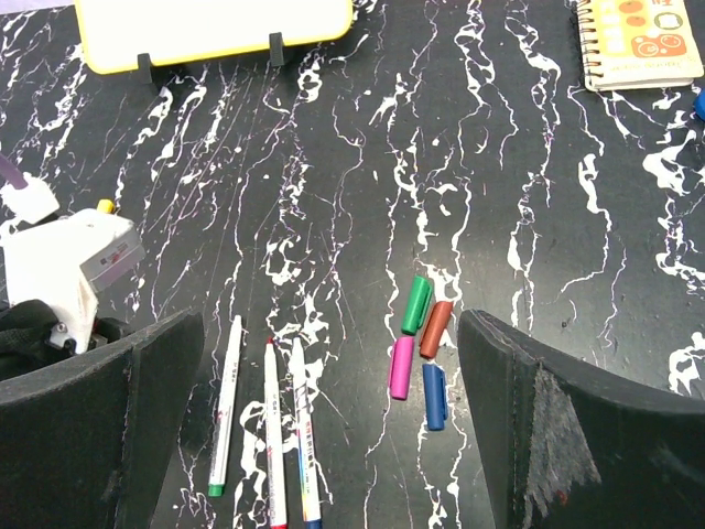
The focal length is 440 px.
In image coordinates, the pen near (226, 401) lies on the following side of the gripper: left.
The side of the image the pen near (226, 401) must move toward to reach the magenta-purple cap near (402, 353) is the right.
